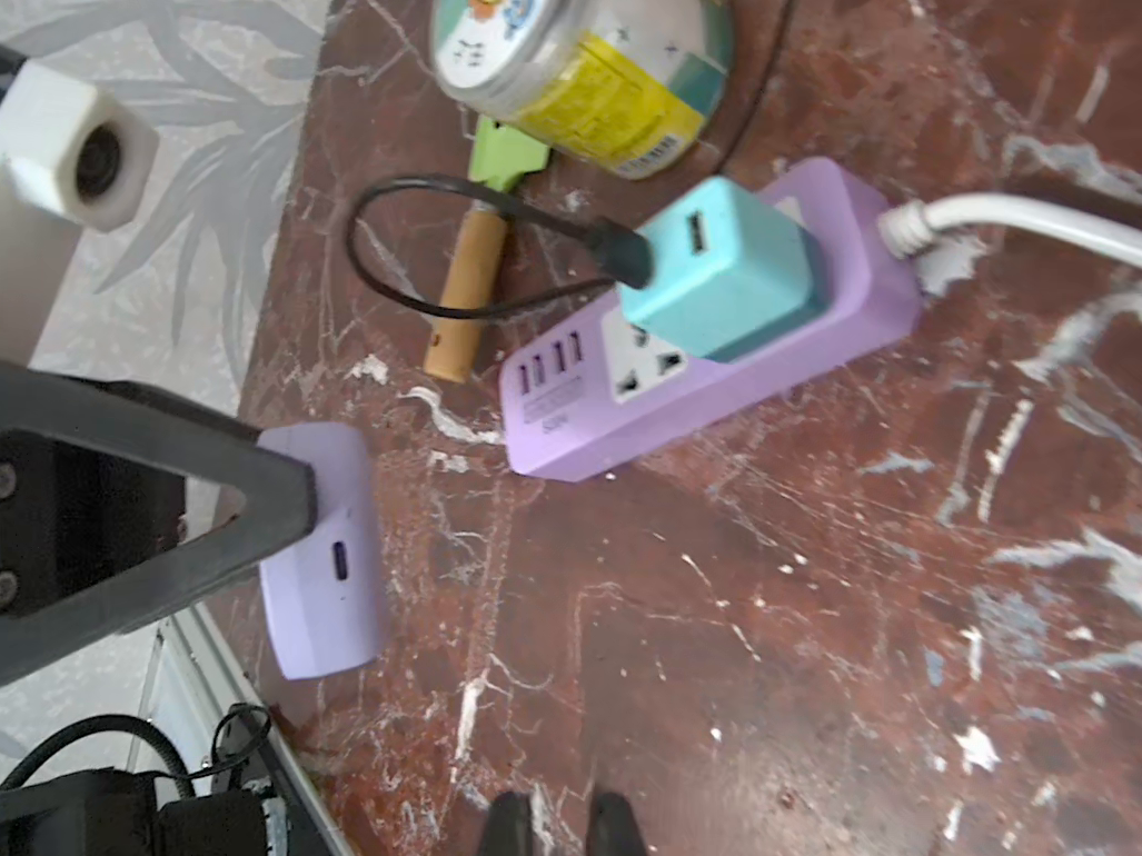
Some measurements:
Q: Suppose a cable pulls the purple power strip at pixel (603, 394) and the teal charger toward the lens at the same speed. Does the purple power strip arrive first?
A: no
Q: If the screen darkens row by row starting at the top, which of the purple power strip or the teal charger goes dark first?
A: the teal charger
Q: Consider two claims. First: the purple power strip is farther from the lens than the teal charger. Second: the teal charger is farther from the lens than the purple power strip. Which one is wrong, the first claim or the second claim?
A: the second claim
